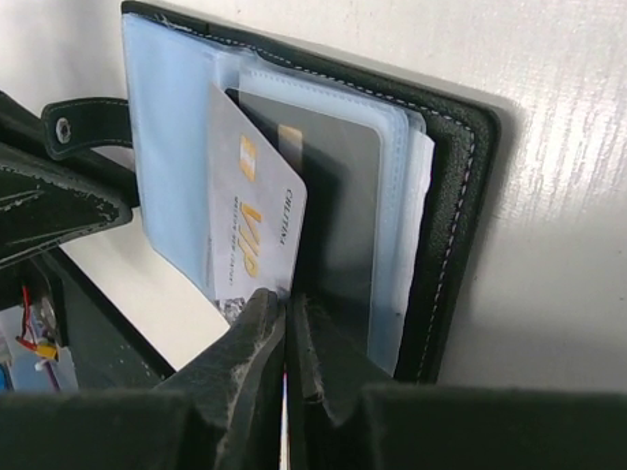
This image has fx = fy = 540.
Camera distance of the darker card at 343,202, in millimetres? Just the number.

129

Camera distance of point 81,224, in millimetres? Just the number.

228

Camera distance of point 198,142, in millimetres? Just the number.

172

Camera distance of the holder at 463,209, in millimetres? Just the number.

113

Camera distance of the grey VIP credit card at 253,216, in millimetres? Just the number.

150

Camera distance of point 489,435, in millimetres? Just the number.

33

